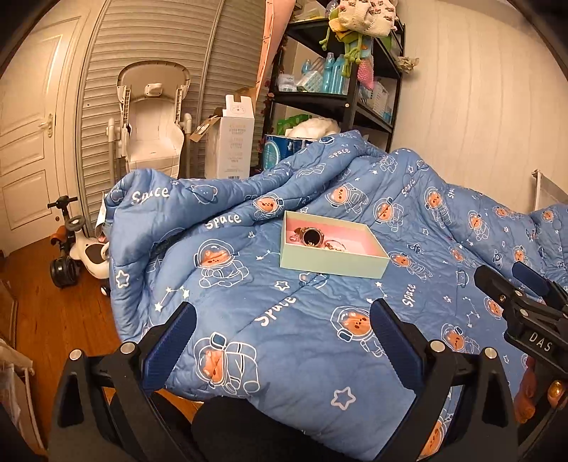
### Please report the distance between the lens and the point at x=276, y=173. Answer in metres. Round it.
roughly 0.59 m

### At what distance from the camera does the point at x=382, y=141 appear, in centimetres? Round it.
roughly 139 cm

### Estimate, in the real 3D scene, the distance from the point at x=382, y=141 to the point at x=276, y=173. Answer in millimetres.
roughly 1234 mm

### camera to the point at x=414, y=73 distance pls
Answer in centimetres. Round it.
roughly 101 cm

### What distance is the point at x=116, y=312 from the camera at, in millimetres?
roughly 261 mm

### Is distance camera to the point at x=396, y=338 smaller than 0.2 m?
yes

